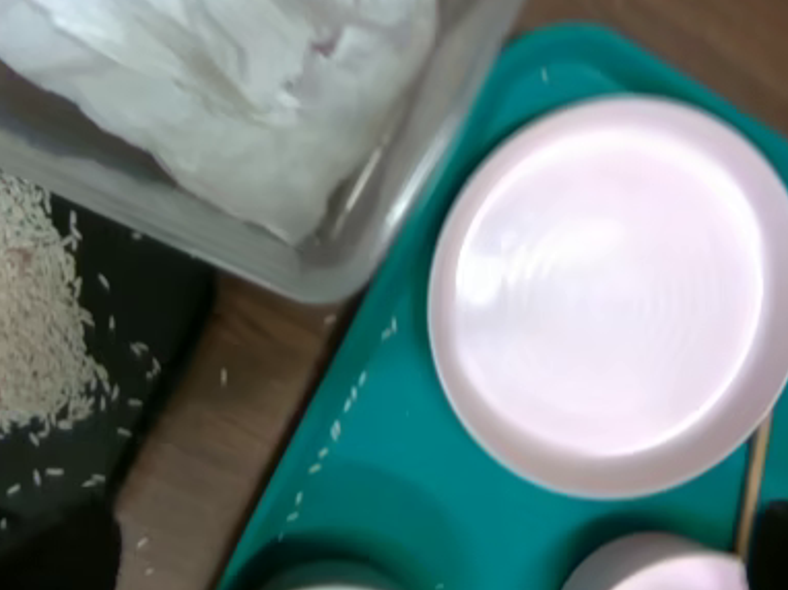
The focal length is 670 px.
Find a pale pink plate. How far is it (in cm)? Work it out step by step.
Location: (621, 285)
Edges: (618, 97), (618, 496)
Size in pixels = 496 - 97 = 399 px
Physical size ~ 19.2 cm
Depth = focal length * physical size / size in pixels = 670 * 19.2 / 399 = 32.2 cm
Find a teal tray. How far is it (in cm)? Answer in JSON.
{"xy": [390, 496], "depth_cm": 32.8}
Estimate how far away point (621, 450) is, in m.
0.338
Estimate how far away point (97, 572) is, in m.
0.090
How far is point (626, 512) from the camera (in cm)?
34.9
